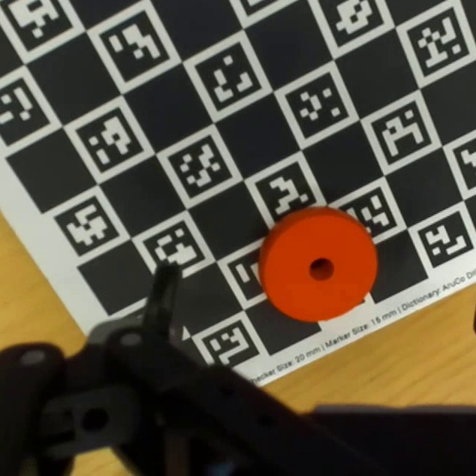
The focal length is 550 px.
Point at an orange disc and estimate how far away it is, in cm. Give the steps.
Pixel: (317, 255)
Edges: (264, 290), (369, 237)
Span in pixels = √((369 - 264)² + (290 - 237)²) = 118 px
Physical span ≈ 3.6 cm
Distance from the camera = focal length × physical span / span in pixels = 550 × 3.6 / 118 = 16.8 cm
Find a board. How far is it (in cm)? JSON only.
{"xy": [184, 86], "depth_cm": 16.2}
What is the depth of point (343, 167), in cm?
17.3
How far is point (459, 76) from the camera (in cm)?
16.7
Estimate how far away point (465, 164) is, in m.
0.175
